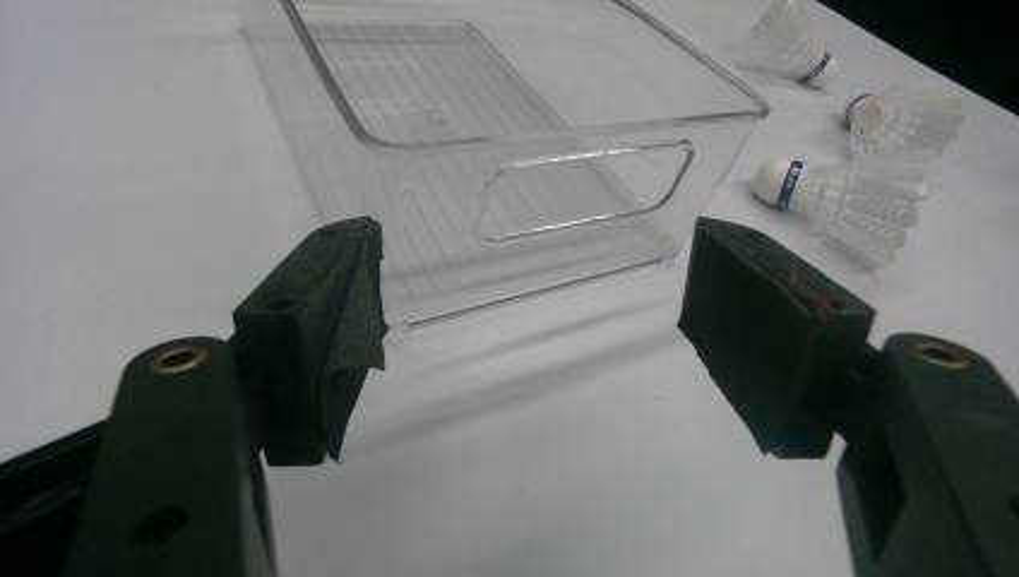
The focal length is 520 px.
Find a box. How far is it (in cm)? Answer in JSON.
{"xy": [486, 174], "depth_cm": 15.0}
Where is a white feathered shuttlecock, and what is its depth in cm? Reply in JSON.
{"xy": [904, 119], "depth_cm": 36.3}
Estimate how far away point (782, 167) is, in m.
0.289
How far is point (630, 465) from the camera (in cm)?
17.0
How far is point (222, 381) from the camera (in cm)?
6.7
